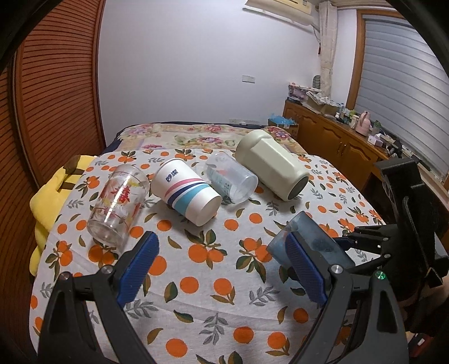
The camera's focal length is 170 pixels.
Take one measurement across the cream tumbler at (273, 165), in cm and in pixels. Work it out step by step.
Physical span: about 14.9 cm
Opposite edges: (241, 138), (302, 190)
Apparent span = sqrt((302 - 241)^2 + (190 - 138)^2) = 80 px
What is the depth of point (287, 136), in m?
1.313
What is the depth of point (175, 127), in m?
1.253
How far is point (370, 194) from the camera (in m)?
1.136
